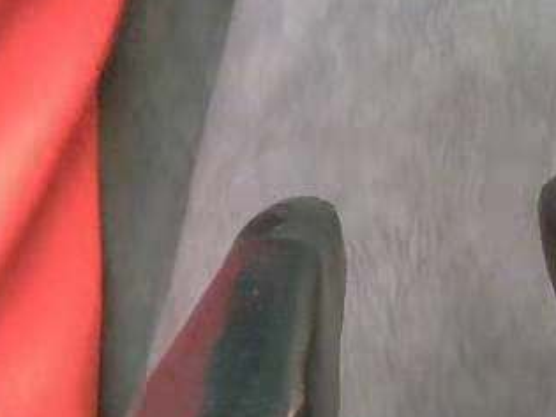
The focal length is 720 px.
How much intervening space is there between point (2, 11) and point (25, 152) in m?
0.048

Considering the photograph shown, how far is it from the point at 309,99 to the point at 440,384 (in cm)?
10.5

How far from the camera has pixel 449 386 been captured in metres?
0.151

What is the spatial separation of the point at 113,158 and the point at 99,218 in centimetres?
3.1

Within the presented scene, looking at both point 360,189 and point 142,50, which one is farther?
point 142,50

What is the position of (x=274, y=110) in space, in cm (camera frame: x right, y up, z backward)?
(-0.1, 3.1, -23.4)

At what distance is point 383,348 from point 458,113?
0.220ft

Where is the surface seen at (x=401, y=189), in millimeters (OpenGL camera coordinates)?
(32, 5, -183)

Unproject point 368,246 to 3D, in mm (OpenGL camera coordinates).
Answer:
(23, -9, -179)

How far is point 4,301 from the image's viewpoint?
0.252 metres

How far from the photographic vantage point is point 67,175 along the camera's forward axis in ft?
0.951

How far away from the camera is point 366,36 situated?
222 mm

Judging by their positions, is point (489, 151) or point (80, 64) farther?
point (80, 64)

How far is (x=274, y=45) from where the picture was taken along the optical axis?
0.254 meters

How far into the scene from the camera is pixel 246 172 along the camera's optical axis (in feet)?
0.749

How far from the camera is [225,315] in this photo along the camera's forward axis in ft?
0.216

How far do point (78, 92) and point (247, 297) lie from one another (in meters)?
0.240

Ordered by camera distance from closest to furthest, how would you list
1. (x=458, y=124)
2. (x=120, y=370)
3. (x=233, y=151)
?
(x=458, y=124) → (x=233, y=151) → (x=120, y=370)

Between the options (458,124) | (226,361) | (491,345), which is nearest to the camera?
(226,361)

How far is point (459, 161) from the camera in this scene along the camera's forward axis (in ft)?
0.587

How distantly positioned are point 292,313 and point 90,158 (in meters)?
0.250

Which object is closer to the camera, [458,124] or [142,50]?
[458,124]

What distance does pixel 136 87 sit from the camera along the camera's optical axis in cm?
33.9
